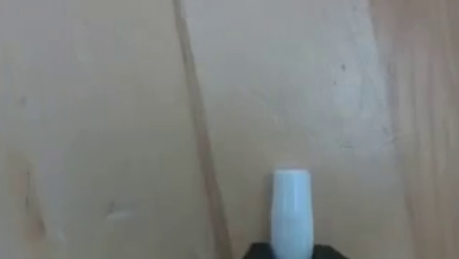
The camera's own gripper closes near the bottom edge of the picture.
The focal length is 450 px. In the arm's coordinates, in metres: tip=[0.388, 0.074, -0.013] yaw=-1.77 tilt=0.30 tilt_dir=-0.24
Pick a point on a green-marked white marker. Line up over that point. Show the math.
Green-marked white marker: pixel (288, 230)
Going straight down, the gripper lands at: (292, 258)
Error right in the image ≈ -0.001 m
Error up in the image ≈ 0.007 m
Image right, in the arm's axes = (cos(yaw), sin(yaw)) = (cos(-1.77), sin(-1.77)) = (-0.198, -0.980)
Image up, in the arm's axes = (-sin(yaw), cos(yaw)) = (0.980, -0.198)
Move = error right × image right + error up × image up = -0.001 × (-0.198, -0.980) + 0.007 × (0.980, -0.198) = (0.007, 0.000) m
Target = tip + move = (0.388, 0.074) + (0.007, 0.000) = (0.395, 0.074) m
Distance to move = √(0.007² + 0.000²) = 0.007 m
Lined up already (within 0.02 m)? 0.007 < 0.02, so yes
